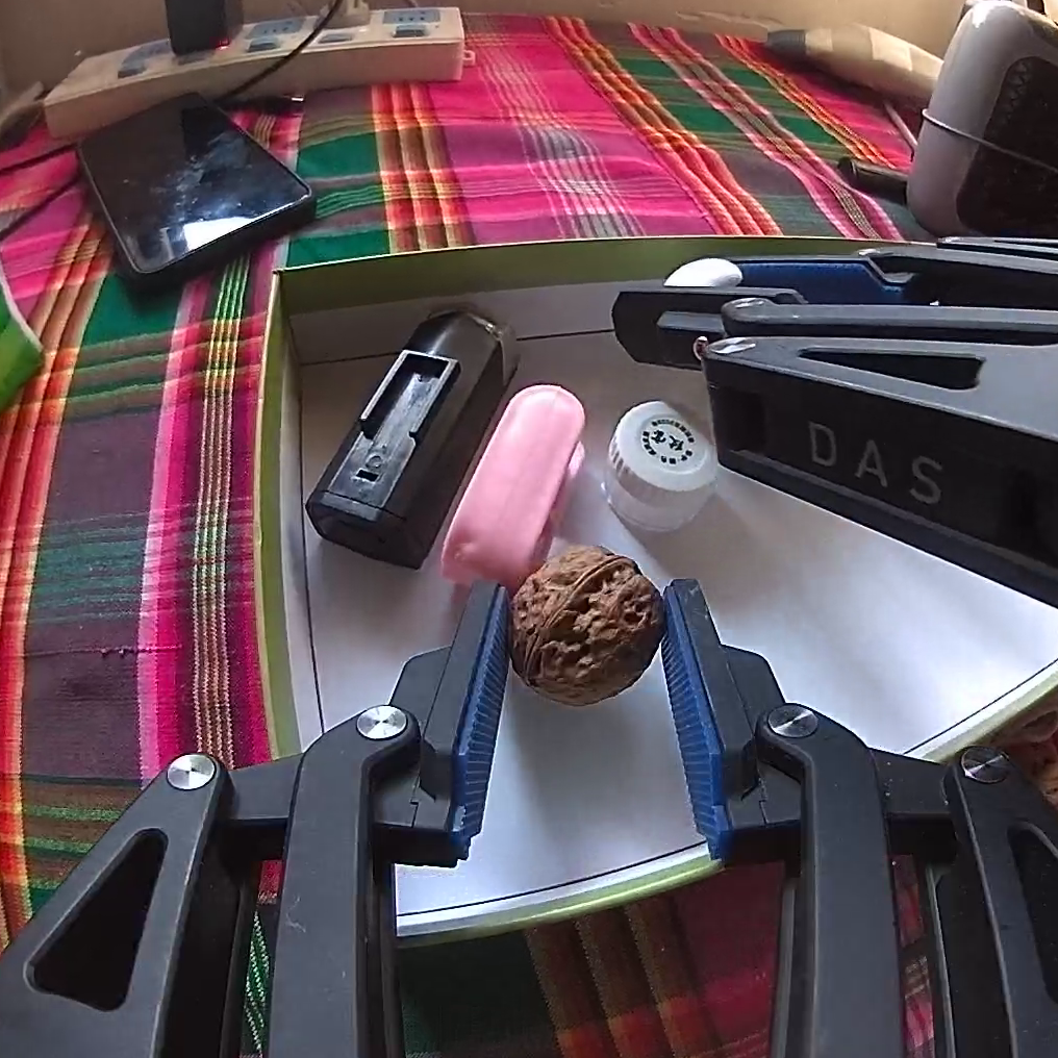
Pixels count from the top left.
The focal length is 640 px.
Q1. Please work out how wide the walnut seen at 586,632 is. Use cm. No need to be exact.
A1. 3 centimetres

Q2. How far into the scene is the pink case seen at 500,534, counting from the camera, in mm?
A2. 125 millimetres

